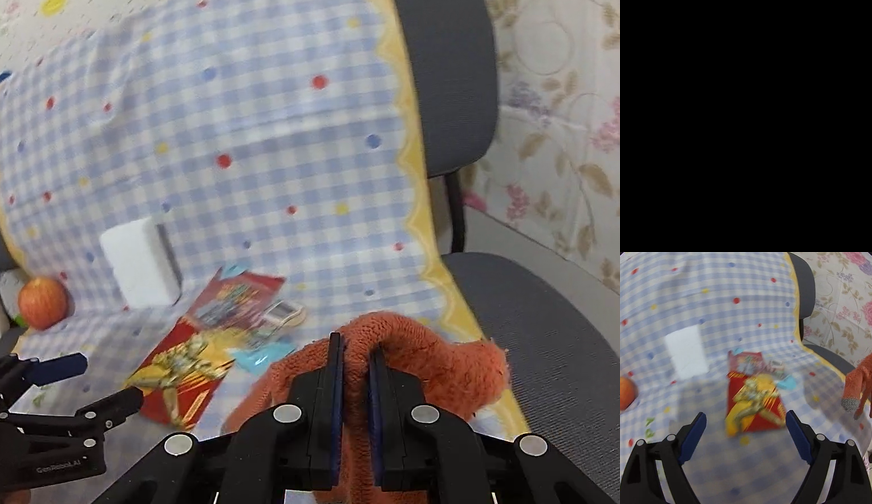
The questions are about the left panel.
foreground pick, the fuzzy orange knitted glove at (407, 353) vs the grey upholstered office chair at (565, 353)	The fuzzy orange knitted glove.
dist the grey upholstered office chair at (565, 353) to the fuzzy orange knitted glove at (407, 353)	19.5 cm.
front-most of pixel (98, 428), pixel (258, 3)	Pixel (98, 428).
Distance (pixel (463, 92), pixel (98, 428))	42.5 cm.
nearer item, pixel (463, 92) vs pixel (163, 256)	Pixel (463, 92).
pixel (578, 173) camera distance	32.7 cm.
